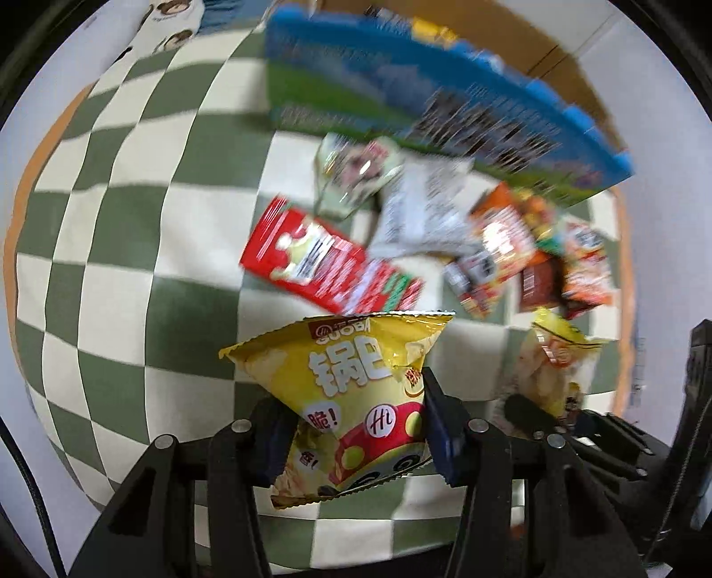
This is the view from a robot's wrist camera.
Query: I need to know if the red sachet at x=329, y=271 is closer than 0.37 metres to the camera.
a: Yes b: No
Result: a
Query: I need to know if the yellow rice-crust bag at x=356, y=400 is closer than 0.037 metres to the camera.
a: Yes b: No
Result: b
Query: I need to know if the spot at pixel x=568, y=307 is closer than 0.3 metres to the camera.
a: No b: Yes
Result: b
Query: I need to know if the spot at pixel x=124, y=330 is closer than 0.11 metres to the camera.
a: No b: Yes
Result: a
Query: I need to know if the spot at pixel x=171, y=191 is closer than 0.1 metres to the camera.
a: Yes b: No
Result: b
